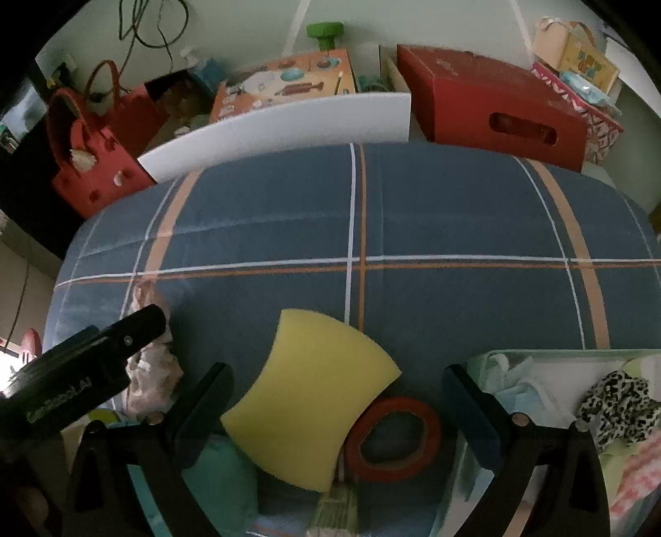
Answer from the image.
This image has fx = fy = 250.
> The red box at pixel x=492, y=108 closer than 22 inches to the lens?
Yep
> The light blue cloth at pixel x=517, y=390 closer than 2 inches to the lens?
Nope
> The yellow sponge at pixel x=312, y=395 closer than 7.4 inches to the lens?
Yep
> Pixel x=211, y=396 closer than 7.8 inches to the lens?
Yep
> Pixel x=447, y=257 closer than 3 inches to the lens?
Nope
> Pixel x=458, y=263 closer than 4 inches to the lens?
Nope
